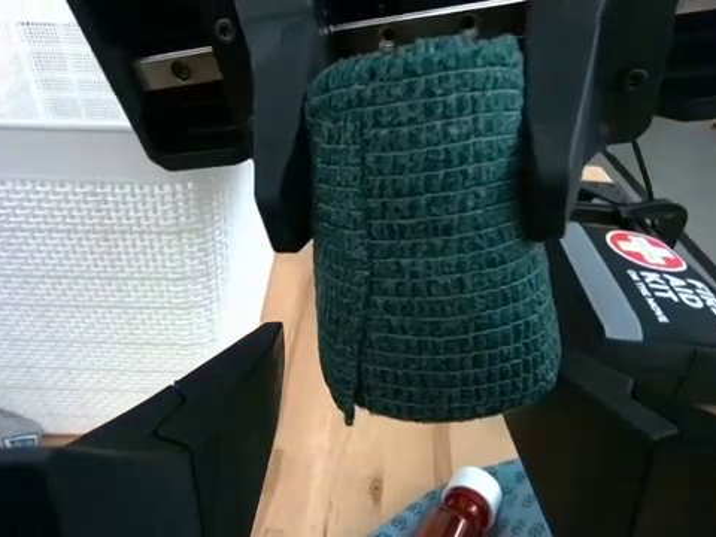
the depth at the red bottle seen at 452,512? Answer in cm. 25.4
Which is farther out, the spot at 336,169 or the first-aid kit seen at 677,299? first-aid kit seen at 677,299
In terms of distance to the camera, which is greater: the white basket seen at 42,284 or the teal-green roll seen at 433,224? white basket
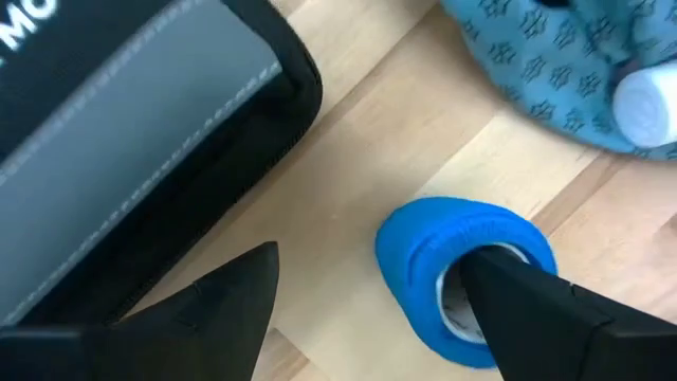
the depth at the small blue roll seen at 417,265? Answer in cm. 9.5
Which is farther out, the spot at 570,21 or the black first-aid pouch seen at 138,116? spot at 570,21
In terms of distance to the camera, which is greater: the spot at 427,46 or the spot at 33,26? spot at 427,46
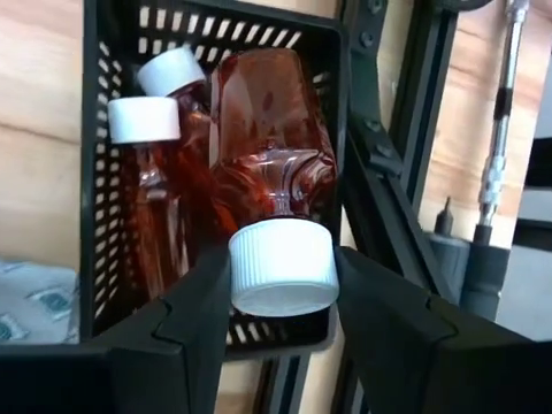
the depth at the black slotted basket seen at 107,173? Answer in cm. 16.1
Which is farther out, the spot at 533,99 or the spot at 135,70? spot at 533,99
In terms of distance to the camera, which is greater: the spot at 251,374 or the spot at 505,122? spot at 505,122
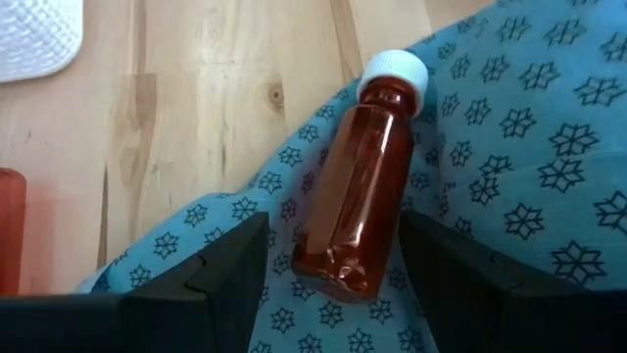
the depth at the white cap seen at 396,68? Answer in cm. 13.4
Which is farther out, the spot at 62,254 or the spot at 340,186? spot at 62,254
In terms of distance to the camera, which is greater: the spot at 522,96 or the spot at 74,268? spot at 74,268
